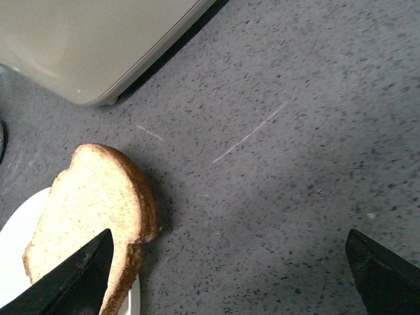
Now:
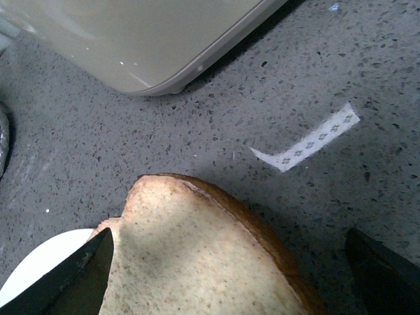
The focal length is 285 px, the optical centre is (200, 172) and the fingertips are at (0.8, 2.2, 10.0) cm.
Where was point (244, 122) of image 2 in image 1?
[146, 119]
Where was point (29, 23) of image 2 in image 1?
[15, 66]
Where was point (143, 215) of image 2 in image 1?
[79, 166]
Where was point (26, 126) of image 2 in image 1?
[16, 131]
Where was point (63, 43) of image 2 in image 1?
[39, 79]
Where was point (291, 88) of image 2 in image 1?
[169, 99]
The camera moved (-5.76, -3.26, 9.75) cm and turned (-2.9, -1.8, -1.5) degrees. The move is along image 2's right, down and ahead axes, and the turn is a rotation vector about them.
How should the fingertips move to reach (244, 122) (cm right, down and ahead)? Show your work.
Match in image 1: (146, 119)
Lens distortion: small
Without the rotation = (146, 119) rotated by (2.9, 1.8, 1.5) degrees = (156, 103)
Parallax in x = 156 − 244 = -88 px
Pixels from centre = 156 − 200 = -44 px
Depth = (focal length × move right − pixels from centre × move ahead) ÷ parallax = (285 × (-5.76) − (-44) × 9.75) ÷ (-88) = (-1641.6 − (-429)) ÷ (-88) = -1212.6 ÷ (-88) = 13.8 cm
Right of the camera = (x − centre x) × depth ÷ focal length = (244 − 200) × 13.8 ÷ 285 = 2.1 cm
Down from the camera = (y − centre y) × depth ÷ focal length = (122 − 172) × 13.8 ÷ 285 = -2.4 cm
Offset = (right, down, depth) − fingertips = (2.1, -2.4, 13.8) − (0.8, 2.2, 10.0) = (1.3, -4.6, 3.8) cm
Between the fingers? no
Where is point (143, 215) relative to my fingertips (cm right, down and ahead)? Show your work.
Match in image 1: (79, 166)
Lens distortion: small
Without the rotation = (79, 166) rotated by (2.9, 1.8, 1.5) degrees = (90, 149)
Parallax in y = 149 − 215 = -66 px
Pixels from centre = 149 − 172 = -23 px
Depth = (focal length × move down − pixels from centre × move ahead) ÷ parallax = (285 × (-3.26) − (-23) × 9.75) ÷ (-66) = (-929.1 − (-224.25)) ÷ (-66) = -704.85 ÷ (-66) = 10.7 cm
Right of the camera = (x − centre x) × depth ÷ focal length = (143 − 200) × 10.7 ÷ 285 = -2.1 cm
Down from the camera = (y − centre y) × depth ÷ focal length = (215 − 172) × 10.7 ÷ 285 = 1.6 cm
Offset = (right, down, depth) − fingertips = (-2.1, 1.6, 10.7) − (0.8, 2.2, 10.0) = (-2.9, -0.6, 0.7) cm
Between the fingers? maybe
